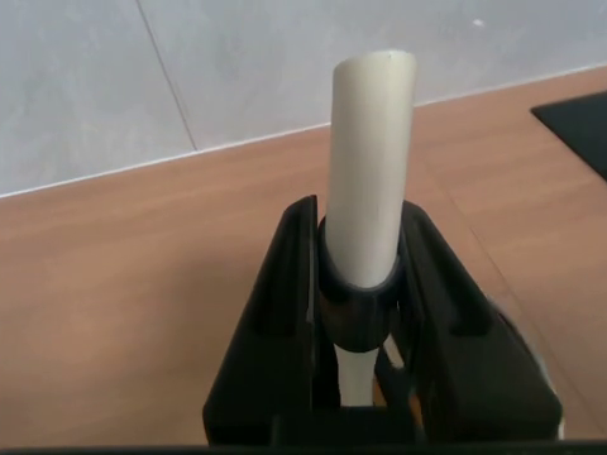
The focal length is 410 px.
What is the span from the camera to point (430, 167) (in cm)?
54.5

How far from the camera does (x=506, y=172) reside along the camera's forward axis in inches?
20.44

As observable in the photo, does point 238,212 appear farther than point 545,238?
Yes

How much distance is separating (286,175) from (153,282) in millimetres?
222

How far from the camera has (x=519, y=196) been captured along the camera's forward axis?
1.559 ft

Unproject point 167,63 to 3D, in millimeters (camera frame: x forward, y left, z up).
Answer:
(552, 177, 215)

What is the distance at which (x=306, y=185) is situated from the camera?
0.552 meters

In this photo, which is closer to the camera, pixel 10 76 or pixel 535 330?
pixel 535 330

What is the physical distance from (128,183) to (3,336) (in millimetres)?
239

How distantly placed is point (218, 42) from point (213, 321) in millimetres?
359

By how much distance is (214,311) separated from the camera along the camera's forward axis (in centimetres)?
43.6

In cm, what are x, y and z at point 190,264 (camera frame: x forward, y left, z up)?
(48.2, 12.9, -4.3)

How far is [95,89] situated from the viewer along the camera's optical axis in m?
0.557

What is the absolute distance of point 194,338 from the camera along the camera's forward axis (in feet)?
1.369

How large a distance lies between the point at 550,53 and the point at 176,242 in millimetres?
658

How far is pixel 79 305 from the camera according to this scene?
45.5cm

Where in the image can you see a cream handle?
(371, 151)
